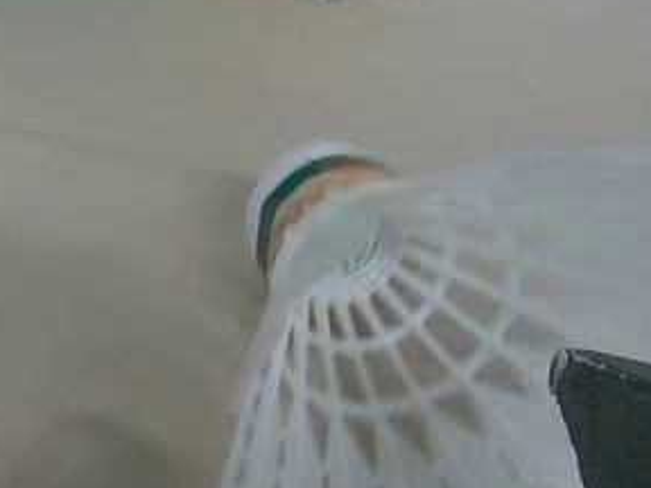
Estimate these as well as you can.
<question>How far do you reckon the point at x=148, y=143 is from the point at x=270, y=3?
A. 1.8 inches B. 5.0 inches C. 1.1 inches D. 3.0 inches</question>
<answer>D</answer>
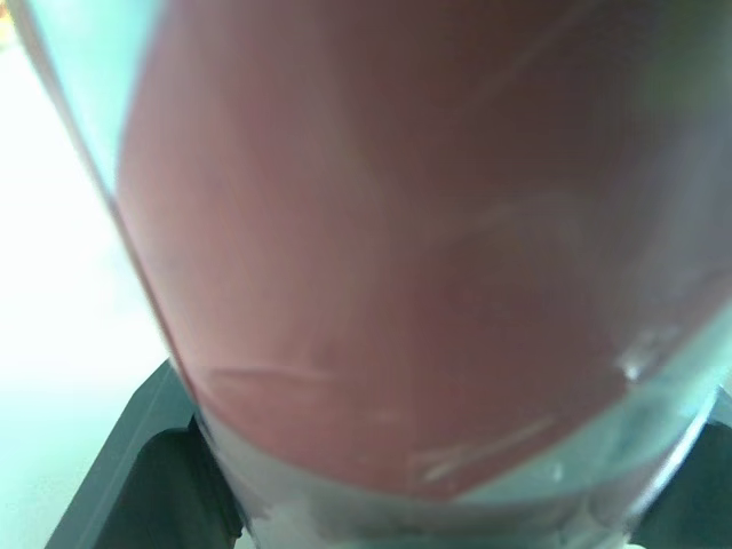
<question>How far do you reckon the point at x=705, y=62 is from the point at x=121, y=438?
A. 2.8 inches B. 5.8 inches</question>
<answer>B</answer>
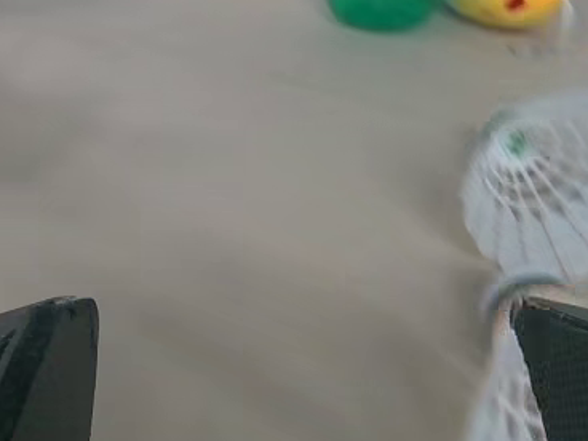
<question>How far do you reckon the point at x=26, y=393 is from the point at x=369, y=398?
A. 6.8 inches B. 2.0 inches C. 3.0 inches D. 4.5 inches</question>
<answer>D</answer>
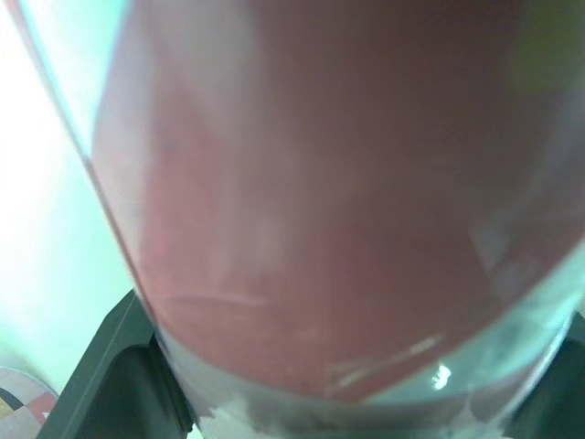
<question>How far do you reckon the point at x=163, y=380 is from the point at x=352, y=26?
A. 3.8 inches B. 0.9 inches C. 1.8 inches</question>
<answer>A</answer>
